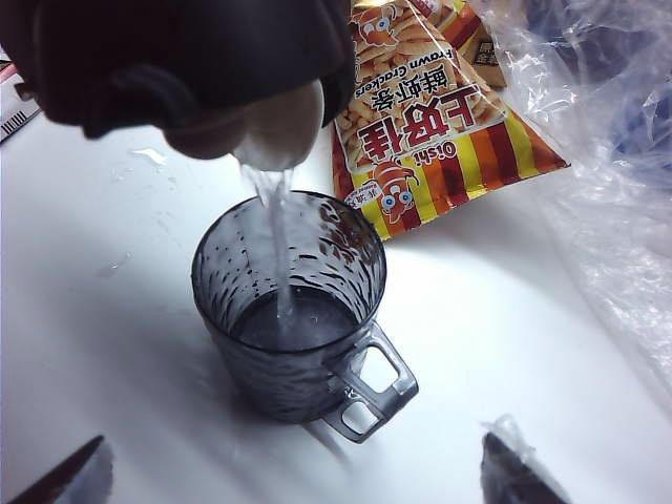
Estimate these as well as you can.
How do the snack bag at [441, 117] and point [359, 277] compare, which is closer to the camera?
It looks like point [359, 277] is nearer.
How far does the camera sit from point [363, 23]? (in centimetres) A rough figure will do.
Point [363, 23] sits about 33 centimetres away.
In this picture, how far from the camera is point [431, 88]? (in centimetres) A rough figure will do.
I'd estimate 30 centimetres.
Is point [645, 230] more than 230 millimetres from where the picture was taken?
Yes
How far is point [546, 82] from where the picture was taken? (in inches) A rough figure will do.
Maybe 11 inches.
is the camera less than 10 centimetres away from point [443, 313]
No
